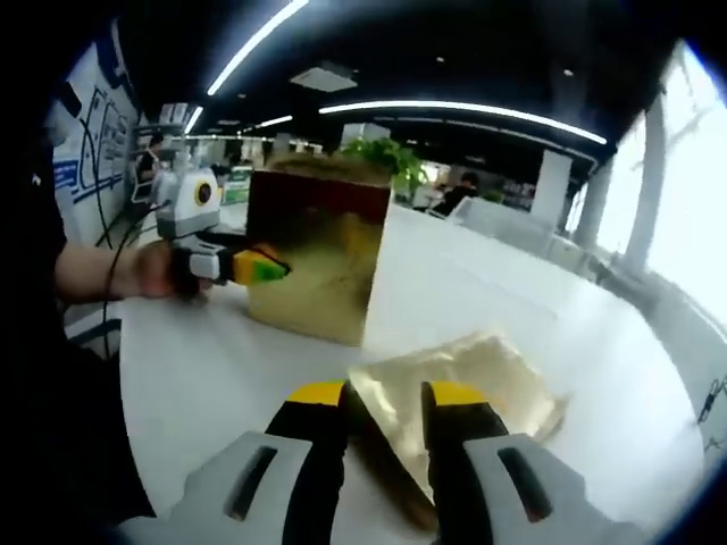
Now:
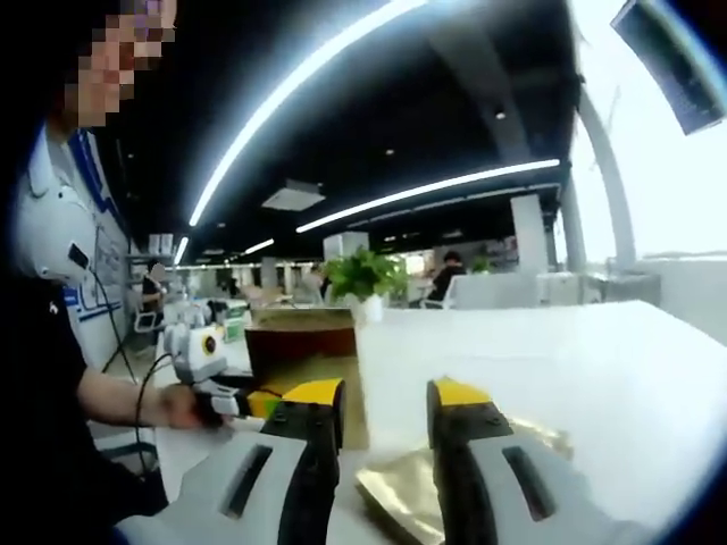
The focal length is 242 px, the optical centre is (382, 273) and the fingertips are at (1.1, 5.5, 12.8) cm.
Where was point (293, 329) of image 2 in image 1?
[314, 176]
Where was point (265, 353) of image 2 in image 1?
[269, 204]
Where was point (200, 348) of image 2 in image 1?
[192, 195]
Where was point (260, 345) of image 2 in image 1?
[266, 192]
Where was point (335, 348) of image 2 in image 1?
[361, 209]
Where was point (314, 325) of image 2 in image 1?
[339, 177]
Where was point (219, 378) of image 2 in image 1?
[206, 235]
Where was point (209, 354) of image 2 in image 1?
[200, 205]
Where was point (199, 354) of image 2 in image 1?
[188, 203]
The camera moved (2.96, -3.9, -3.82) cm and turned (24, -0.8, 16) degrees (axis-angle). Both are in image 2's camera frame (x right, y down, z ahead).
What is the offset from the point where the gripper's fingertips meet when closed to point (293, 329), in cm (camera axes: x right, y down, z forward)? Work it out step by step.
Match in image 1: (314, 176)
Lens distortion: too large to triangulate
Depth by eye ≈ 22.3 cm
Right of the camera ≈ -8.8 cm
Down from the camera ≈ 5.6 cm
From the fingertips = (right, down, depth) − fingertips = (-8.8, 5.6, 22.3) − (1.1, 5.5, 12.8) = (-9.9, 0.1, 9.5) cm
Would the fingertips close on that exact spot? no
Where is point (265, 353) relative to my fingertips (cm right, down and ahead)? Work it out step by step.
Match in image 1: (269, 204)
Lens distortion: too large to triangulate
Depth by eye ≈ 22.4 cm
Right of the camera ≈ -12.4 cm
Down from the camera ≈ 8.6 cm
From the fingertips = (right, down, depth) − fingertips = (-12.4, 8.6, 22.4) − (1.1, 5.5, 12.8) = (-13.5, 3.1, 9.6) cm
Would the fingertips close on that exact spot? no
